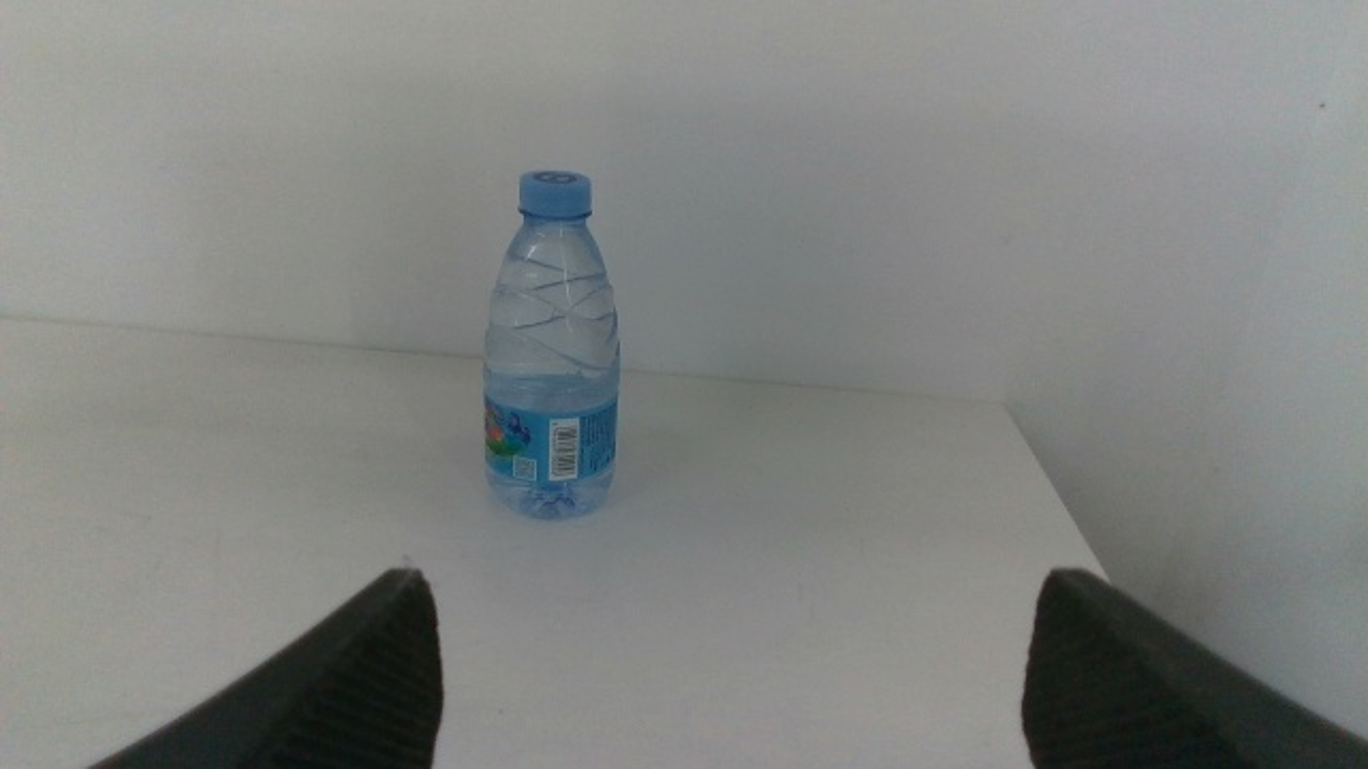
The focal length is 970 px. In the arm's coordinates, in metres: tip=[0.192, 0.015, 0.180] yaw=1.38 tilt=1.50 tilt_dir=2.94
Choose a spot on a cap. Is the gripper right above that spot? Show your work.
Cap: at (552, 191)
Going straight down, the gripper lands: below the picture
Gap right in the picture ≈ -0.064 m
Gap up in the picture ≈ 0.325 m
Picture right, in the arm's axes = (cos(yaw), sin(yaw)) = (cos(1.38), sin(1.38)) = (0.190, 0.982)
Picture up, in the arm's axes = (-sin(yaw), cos(yaw)) = (-0.982, 0.190)
Move = gap right · picture right + gap up · picture up = -0.064 · (0.190, 0.982) + 0.325 · (-0.982, 0.190) = (-0.331, -0.001) m
Goal = tip + move = (0.192, 0.015) + (-0.331, -0.001) = (-0.139, 0.014) m
Length of the move = √((-0.331)² + (-0.001)²) = 0.331 m
Lined up (within 0.02 m)? 0.331 ≥ 0.02, so no
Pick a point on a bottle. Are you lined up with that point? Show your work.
Bottle: at (552, 372)
Going straight down, the gripper lands: below the picture
Gap right in the picture ≈ -0.058 m
Gap up in the picture ≈ 0.315 m
Picture right, in the arm's axes = (cos(yaw), sin(yaw)) = (cos(1.38), sin(1.38)) = (0.190, 0.982)
Picture up, in the arm's axes = (-sin(yaw), cos(yaw)) = (-0.982, 0.190)
Move = gap right · picture right + gap up · picture up = -0.058 · (0.190, 0.982) + 0.315 · (-0.982, 0.190) = (-0.320, 0.003) m
Goal = tip + move = (0.192, 0.015) + (-0.320, 0.003) = (-0.128, 0.018) m
Length of the move = √((-0.320)² + 0.003²) = 0.320 m
Lined up (within 0.02 m)? 0.320 ≥ 0.02, so no
